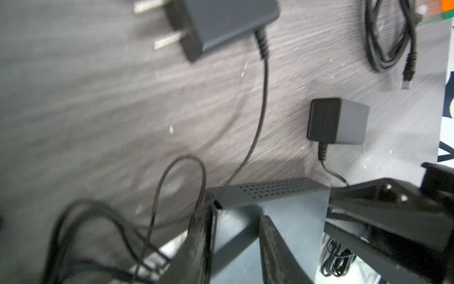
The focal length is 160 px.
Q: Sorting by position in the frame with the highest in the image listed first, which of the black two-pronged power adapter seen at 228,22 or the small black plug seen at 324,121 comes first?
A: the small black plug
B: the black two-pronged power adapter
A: B
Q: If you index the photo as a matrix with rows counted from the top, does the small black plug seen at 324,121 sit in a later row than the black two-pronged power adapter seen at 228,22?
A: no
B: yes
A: B
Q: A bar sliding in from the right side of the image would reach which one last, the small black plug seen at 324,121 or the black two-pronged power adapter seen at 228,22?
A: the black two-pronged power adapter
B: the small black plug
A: A
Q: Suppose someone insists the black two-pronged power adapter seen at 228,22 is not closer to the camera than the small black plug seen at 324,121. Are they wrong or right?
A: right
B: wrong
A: B
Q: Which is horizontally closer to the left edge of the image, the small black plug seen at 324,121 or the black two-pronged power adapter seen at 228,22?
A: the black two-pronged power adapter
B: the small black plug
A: A
